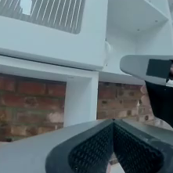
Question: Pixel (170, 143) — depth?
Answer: 6.2 centimetres

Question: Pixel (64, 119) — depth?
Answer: 44.9 centimetres

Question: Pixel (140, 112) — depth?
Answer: 72.8 centimetres

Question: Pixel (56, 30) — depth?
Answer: 20.5 centimetres

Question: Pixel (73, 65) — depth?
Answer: 23.1 centimetres

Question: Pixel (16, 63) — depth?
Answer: 19.5 centimetres

